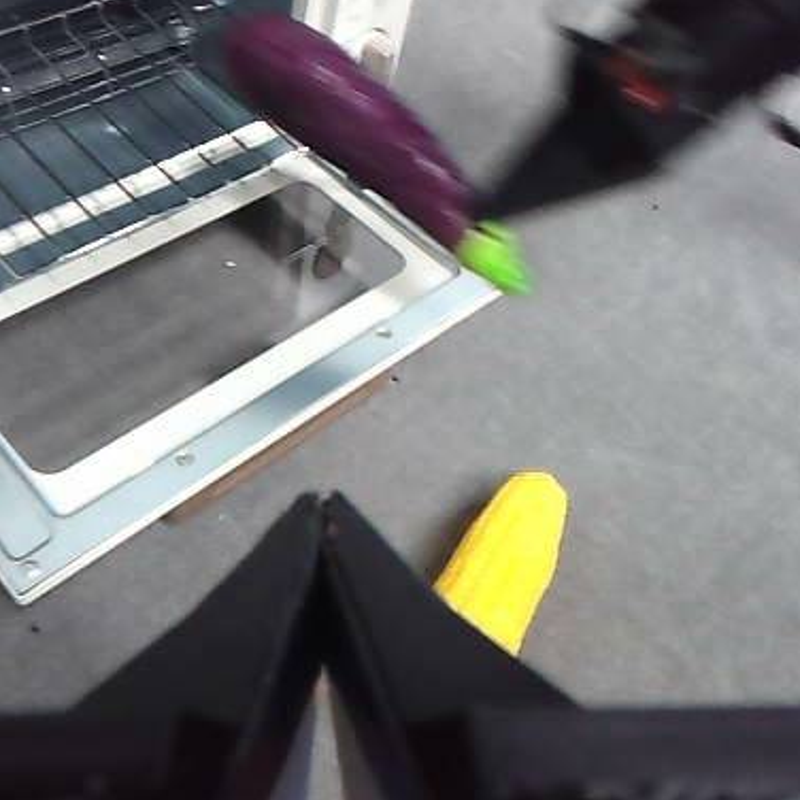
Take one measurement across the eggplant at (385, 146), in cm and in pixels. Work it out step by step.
Actual span ~ 3.1 cm
Edge pixels: (360, 181), (409, 114)
Span in the image = sqrt((409 - 360)**2 + (181 - 114)**2) = 83 px
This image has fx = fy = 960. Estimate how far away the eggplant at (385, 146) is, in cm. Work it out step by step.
Distance from the camera = focal length * actual span / span in the image = 960 * 3.1 / 83 = 35.9 cm
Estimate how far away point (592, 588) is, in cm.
44.8
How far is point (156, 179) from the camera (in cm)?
52.1
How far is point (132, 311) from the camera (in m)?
0.518
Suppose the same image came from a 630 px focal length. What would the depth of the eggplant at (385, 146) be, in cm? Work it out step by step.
Distance from the camera = focal length * actual span / span in the image = 630 * 3.1 / 83 = 23.5 cm
